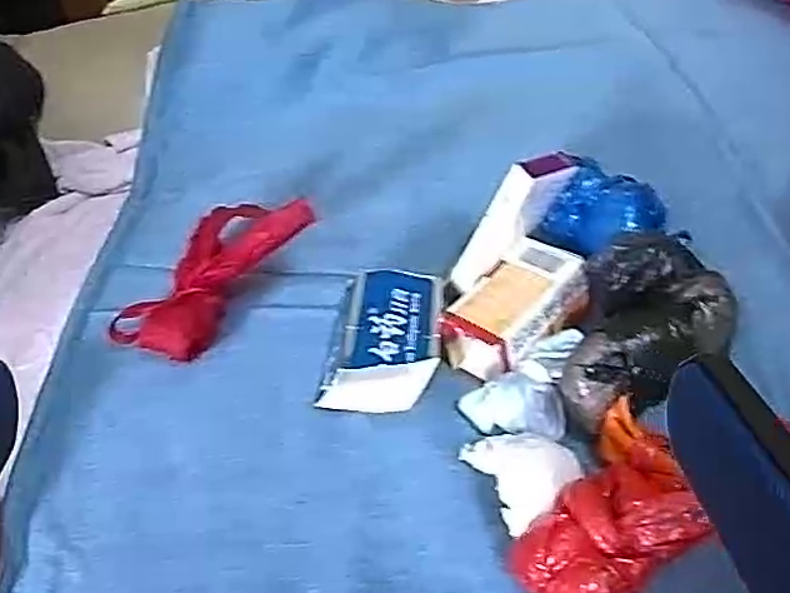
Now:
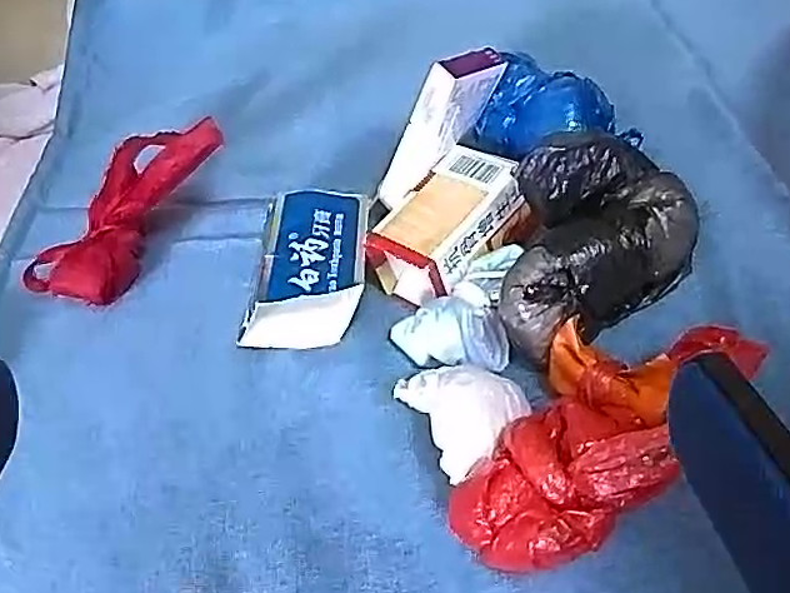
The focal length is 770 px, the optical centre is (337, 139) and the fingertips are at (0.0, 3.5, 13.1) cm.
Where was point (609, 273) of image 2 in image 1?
[658, 357]
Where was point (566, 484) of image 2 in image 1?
[616, 536]
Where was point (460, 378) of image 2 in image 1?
[527, 443]
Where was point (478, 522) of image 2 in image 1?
[537, 567]
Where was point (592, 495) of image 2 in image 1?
[638, 545]
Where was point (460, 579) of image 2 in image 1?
out of view
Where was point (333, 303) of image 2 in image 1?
[408, 373]
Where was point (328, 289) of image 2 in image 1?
[405, 360]
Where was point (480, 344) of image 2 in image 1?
[540, 416]
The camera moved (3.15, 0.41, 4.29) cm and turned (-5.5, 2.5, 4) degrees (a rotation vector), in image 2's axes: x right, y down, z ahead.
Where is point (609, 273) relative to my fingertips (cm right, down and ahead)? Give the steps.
In image 1: (658, 357)
Lens distortion: too large to triangulate
Estimated depth ≈ 32.9 cm
Right of the camera ≈ 12.3 cm
Down from the camera ≈ 6.0 cm
From the fingertips = (right, down, depth) − fingertips = (12.3, 6.0, 32.9) − (0.0, 3.5, 13.1) = (12.3, 2.5, 19.8) cm
Would closing now pinch that exact spot? no
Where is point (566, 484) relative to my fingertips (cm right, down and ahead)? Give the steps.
In image 1: (616, 536)
Lens distortion: too large to triangulate
Estimated depth ≈ 25.2 cm
Right of the camera ≈ 8.4 cm
Down from the camera ≈ 12.6 cm
From the fingertips = (right, down, depth) − fingertips = (8.4, 12.6, 25.2) − (0.0, 3.5, 13.1) = (8.4, 9.1, 12.1) cm
Would closing now pinch that exact spot? no
